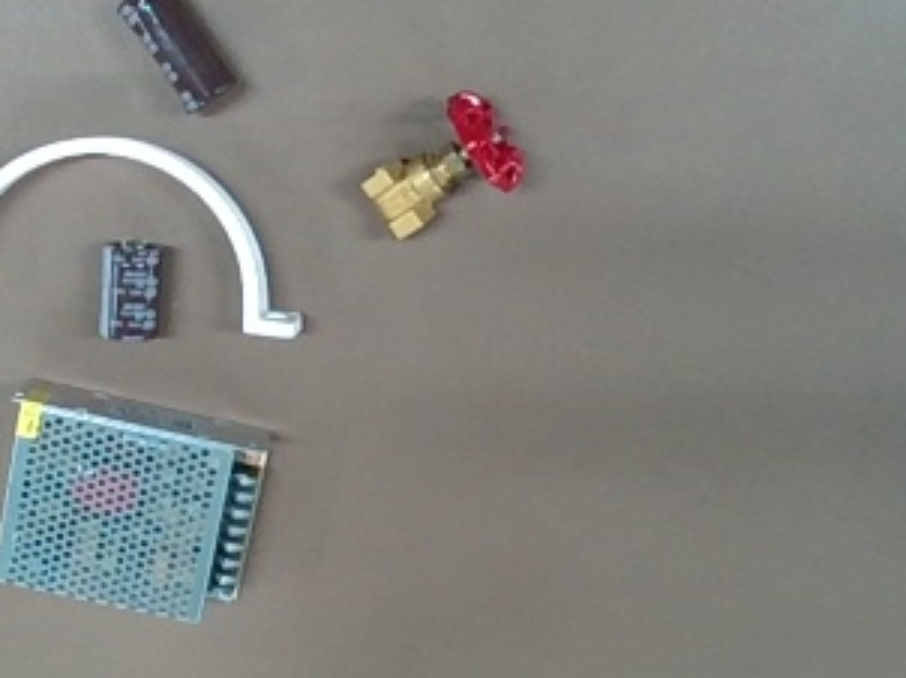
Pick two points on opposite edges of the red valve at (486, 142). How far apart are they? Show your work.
True size ≈ 5.2 cm
Opposite edges: (456, 94), (514, 188)
Size in pixels = sqrt((514 - 456)^2 + (188 - 94)^2) = 110 px
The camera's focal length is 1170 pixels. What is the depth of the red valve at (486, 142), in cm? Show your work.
Distance from the camera = focal length * true size / size in pixels = 1170 * 5.2 / 110 = 55.3 cm
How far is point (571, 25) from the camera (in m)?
0.564
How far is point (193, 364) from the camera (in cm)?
60.6
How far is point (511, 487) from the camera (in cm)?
61.2
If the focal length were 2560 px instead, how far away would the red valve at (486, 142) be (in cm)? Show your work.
Distance from the camera = focal length * true size / size in pixels = 2560 * 5.2 / 110 = 121.0 cm
